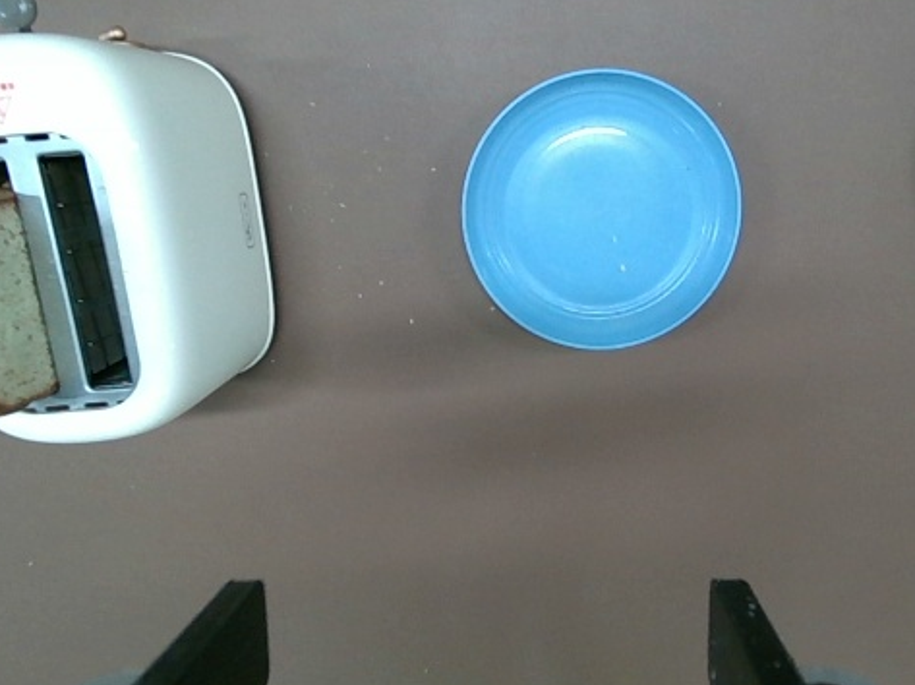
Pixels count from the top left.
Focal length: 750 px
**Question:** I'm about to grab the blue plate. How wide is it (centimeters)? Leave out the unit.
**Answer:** 19.7

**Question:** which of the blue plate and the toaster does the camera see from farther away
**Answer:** blue plate

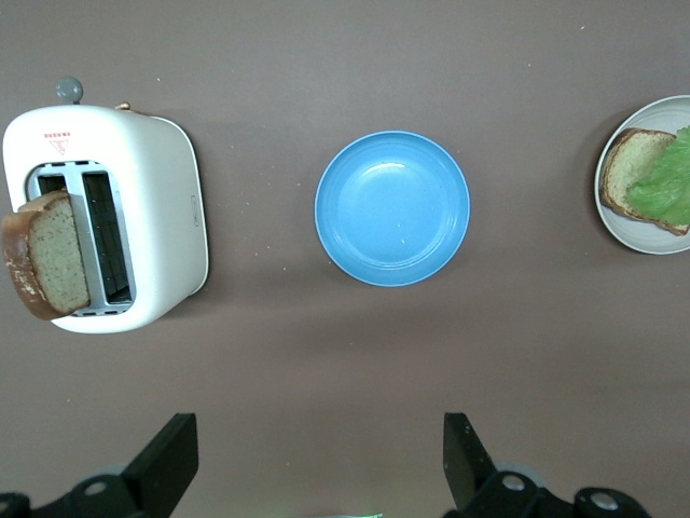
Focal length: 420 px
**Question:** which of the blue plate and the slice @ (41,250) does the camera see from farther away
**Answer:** blue plate

